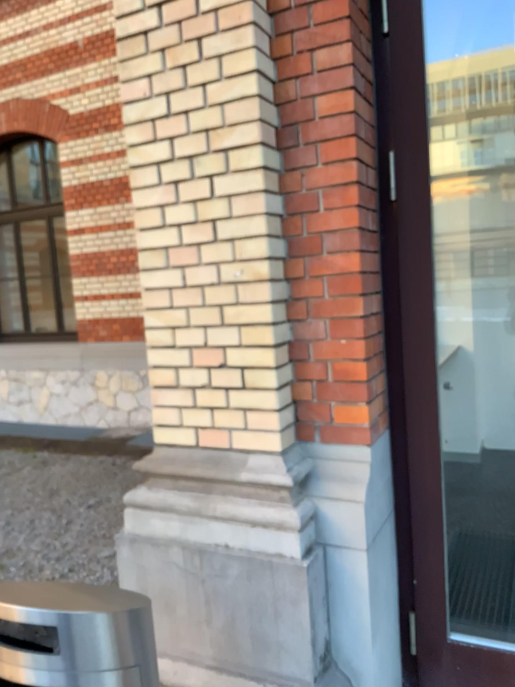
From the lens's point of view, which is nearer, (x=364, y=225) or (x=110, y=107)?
(x=364, y=225)

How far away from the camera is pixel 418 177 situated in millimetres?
1951

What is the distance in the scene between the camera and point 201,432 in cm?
201

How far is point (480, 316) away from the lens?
4.62 metres

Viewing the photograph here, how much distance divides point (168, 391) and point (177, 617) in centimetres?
78

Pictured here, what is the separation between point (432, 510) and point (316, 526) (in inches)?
19.2

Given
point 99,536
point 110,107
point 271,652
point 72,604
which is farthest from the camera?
point 99,536

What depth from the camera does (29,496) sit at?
467cm

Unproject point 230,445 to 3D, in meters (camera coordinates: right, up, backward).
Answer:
(-0.09, -0.37, -1.95)

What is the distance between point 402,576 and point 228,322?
112cm

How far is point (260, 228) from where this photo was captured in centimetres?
182

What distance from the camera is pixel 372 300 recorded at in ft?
6.55

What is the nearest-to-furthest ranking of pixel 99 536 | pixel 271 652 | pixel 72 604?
pixel 72 604 < pixel 271 652 < pixel 99 536

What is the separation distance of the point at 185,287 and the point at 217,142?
483 millimetres

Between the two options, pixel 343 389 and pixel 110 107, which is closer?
pixel 343 389

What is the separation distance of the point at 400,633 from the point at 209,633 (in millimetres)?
723

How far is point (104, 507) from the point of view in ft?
14.6

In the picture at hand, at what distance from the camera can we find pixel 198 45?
184 cm

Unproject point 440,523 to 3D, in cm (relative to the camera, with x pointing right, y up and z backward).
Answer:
(66, -67, -209)

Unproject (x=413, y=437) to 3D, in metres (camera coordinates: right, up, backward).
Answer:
(0.54, -0.35, -2.01)

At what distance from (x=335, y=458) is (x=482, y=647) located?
3.01 feet

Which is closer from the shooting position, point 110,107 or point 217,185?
point 217,185

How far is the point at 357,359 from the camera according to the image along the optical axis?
1.90 m
